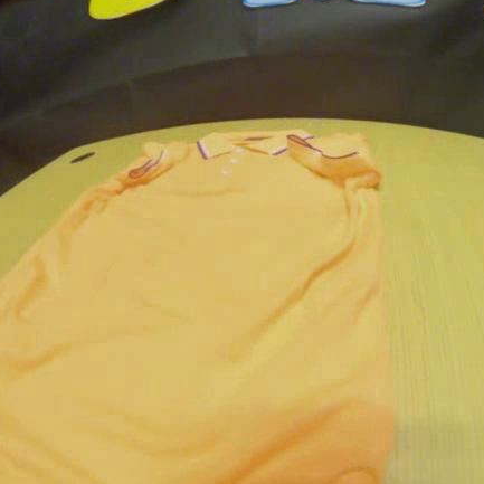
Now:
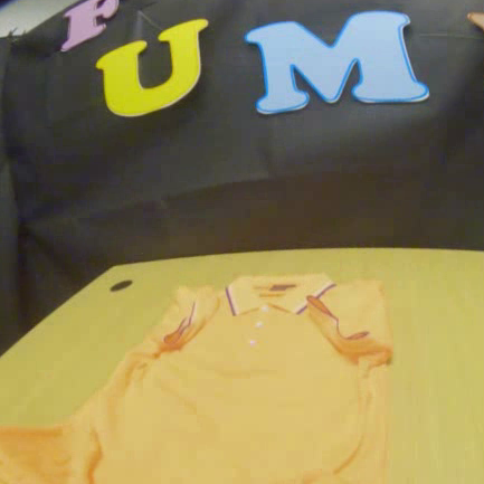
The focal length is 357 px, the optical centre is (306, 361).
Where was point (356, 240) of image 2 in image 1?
[334, 114]
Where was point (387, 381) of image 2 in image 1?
[376, 201]
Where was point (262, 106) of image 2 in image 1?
[249, 1]
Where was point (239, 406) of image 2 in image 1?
[211, 219]
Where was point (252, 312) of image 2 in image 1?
[225, 154]
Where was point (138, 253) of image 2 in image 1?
[102, 132]
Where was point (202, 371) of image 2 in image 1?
[170, 198]
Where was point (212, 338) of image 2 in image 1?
[182, 174]
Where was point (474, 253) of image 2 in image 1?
[456, 137]
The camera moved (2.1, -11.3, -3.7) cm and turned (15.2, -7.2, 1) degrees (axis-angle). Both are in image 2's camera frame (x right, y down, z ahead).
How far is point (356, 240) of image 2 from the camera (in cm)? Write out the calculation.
In image 1: (334, 114)
Lens distortion: too large to triangulate
Depth: about 70.5 cm
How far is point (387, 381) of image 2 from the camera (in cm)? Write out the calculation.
In image 1: (376, 201)
Lens distortion: too large to triangulate
Depth: about 37.1 cm
